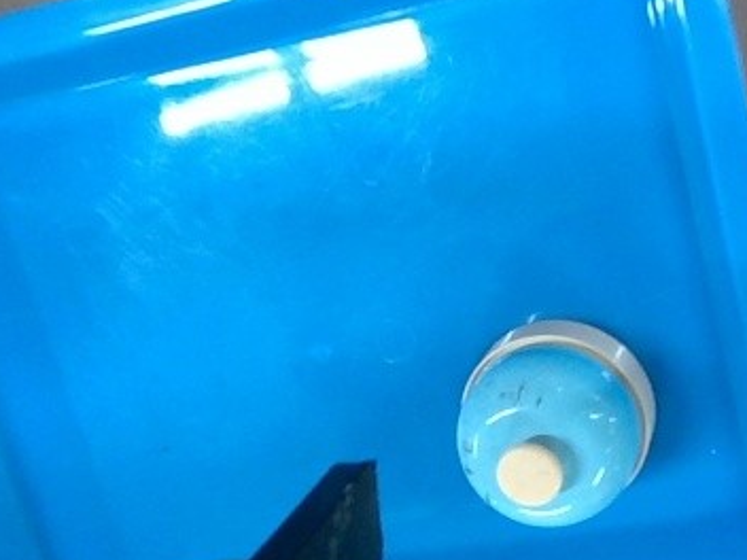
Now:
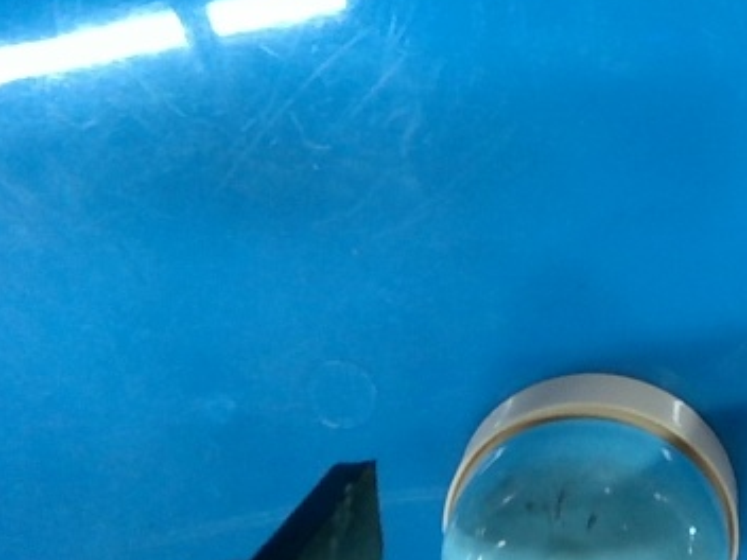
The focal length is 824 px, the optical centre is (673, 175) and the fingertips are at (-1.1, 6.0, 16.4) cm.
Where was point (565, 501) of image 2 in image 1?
[523, 390]
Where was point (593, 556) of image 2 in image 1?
[542, 424]
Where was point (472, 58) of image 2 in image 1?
[462, 118]
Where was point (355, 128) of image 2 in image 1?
[392, 169]
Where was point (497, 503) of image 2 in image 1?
[484, 395]
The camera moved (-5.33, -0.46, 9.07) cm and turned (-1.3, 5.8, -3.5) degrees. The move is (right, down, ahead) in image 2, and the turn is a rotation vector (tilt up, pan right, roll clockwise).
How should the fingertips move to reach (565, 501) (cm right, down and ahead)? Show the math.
Match in image 1: (523, 390)
Lens distortion: small
Without the rotation = (523, 390) rotated by (1.3, -5.8, 3.5) degrees = (423, 363)
Parallax in x = 423 - 565 = -142 px
Pixels from centre = 423 - 673 = -250 px
Depth = (focal length · move right - pixels from centre · move ahead) / parallax = (824 · (-5.33) - (-250) · 9.07) / (-142) = (-4391.92 - (-2267.5)) / (-142) = -2124.42 / (-142) = 15.0 cm
Right of the camera = (x - centre x) · depth / focal length = (565 - 673) · 15.0 / 824 = -2.0 cm
Down from the camera = (y - centre y) · depth / focal length = (501 - 175) · 15.0 / 824 = 5.9 cm
Offset = (right, down, depth) - fingertips = (-2.0, 5.9, 15.0) - (-1.1, 6.0, 16.4) = (-0.9, -0.1, -1.4) cm
Between the fingers? yes
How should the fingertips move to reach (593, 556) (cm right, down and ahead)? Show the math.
Match in image 1: (542, 424)
Lens distortion: small
Without the rotation = (542, 424) rotated by (1.3, -5.8, 3.5) degrees = (441, 398)
Parallax in y = 398 - 556 = -158 px
Pixels from centre = 398 - 175 = 223 px
Depth = (focal length · move down - pixels from centre · move ahead) / parallax = (824 · (-0.46) - 223 · 9.07) / (-158) = (-379.04 - 2022.61) / (-158) = -2401.65 / (-158) = 15.2 cm
Right of the camera = (x - centre x) · depth / focal length = (593 - 673) · 15.2 / 824 = -1.5 cm
Down from the camera = (y - centre y) · depth / focal length = (556 - 175) · 15.2 / 824 = 7.0 cm
Offset = (right, down, depth) - fingertips = (-1.5, 7.0, 15.2) - (-1.1, 6.0, 16.4) = (-0.4, 1.0, -1.2) cm
Between the fingers? yes
